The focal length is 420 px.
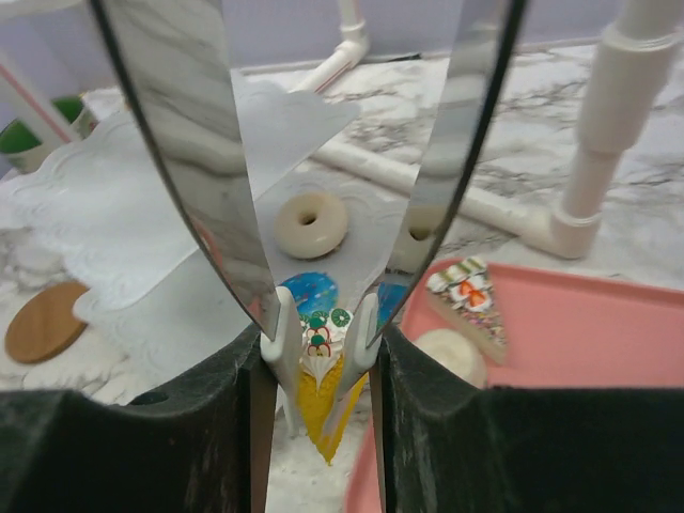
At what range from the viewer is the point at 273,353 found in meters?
0.106

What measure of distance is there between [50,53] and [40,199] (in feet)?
2.081

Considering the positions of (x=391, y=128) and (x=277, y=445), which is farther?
(x=391, y=128)

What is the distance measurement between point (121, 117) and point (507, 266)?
0.334 metres

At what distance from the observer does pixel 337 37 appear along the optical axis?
59.2 cm

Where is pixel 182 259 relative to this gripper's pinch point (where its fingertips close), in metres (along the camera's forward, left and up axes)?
(0.072, 0.081, 0.020)

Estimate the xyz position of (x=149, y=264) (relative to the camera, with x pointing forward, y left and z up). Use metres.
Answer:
(0.233, 0.110, -0.003)

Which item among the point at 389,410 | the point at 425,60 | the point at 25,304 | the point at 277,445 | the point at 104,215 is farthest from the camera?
the point at 425,60

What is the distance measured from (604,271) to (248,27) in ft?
1.881

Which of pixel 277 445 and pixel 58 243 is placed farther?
pixel 277 445

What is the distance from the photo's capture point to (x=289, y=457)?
0.289 metres

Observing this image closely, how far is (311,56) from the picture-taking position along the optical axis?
0.626 metres

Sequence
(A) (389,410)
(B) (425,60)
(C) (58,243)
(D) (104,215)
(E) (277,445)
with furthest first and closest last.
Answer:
1. (B) (425,60)
2. (E) (277,445)
3. (D) (104,215)
4. (C) (58,243)
5. (A) (389,410)

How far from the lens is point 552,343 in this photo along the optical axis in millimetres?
292

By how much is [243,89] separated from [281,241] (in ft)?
0.427

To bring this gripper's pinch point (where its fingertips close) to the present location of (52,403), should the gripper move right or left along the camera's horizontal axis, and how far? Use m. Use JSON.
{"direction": "left", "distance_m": 0.021}

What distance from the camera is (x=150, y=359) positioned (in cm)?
36.1

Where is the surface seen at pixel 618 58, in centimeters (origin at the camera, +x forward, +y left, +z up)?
(19.9, -13.1, 9.7)

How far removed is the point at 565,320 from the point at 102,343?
0.398 meters

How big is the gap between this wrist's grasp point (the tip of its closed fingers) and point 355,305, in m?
0.192

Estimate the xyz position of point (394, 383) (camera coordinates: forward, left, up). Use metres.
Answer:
(0.085, -0.010, -0.025)

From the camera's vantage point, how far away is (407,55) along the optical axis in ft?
1.877

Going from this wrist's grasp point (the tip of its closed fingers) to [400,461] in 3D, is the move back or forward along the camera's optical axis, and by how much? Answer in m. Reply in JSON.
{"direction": "back", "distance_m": 0.071}

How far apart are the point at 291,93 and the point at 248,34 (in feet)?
1.274

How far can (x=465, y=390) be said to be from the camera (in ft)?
0.244

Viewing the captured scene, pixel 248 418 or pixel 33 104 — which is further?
pixel 33 104

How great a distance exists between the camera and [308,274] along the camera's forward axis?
338mm
